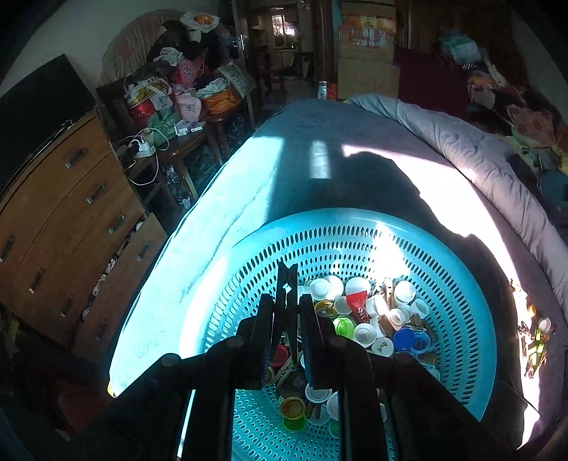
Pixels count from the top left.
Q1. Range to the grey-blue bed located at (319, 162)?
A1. Around 55.5 cm

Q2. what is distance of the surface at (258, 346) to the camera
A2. Around 7.6 cm

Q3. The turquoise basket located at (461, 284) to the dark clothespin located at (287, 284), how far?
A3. Around 24.3 cm

